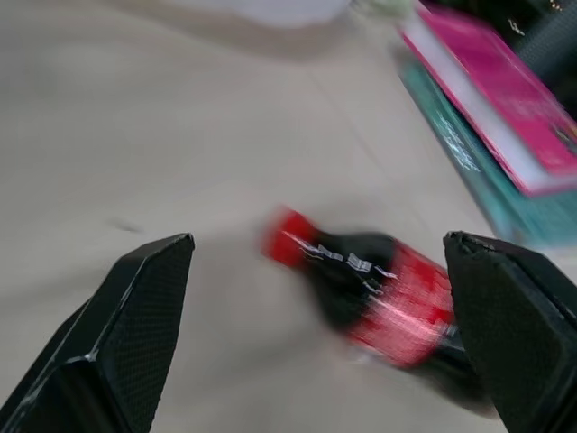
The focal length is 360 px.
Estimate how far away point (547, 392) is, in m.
0.061
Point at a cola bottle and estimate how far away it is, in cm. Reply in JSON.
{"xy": [381, 293], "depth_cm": 17.0}
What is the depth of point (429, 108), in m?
0.376
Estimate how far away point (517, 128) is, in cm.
31.3
